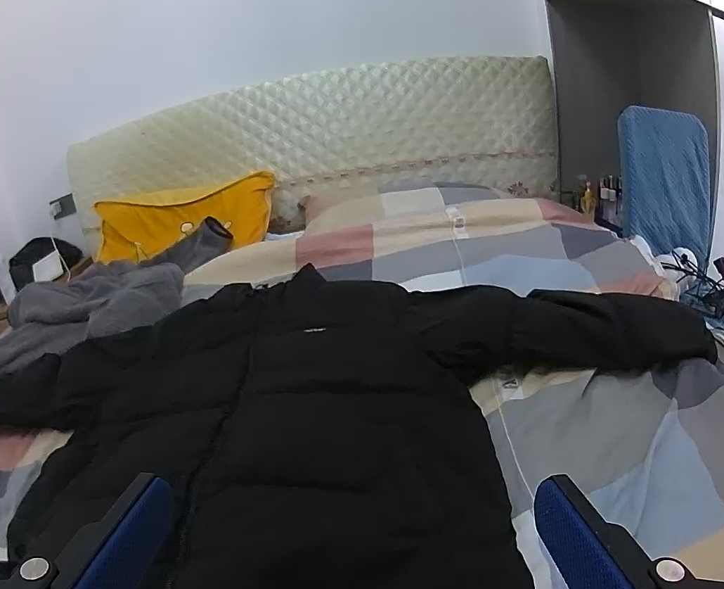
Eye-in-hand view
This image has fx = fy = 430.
Find the depth of the surface at (x=20, y=336).

I'd say 79.8 cm.

Along the viewing direction, how far away is the surface at (x=345, y=409)?

Roughly 46.9 cm from the viewpoint.

What's the depth of the surface at (x=483, y=119) in this frame?

The camera is 130.8 cm from the surface at (x=483, y=119).

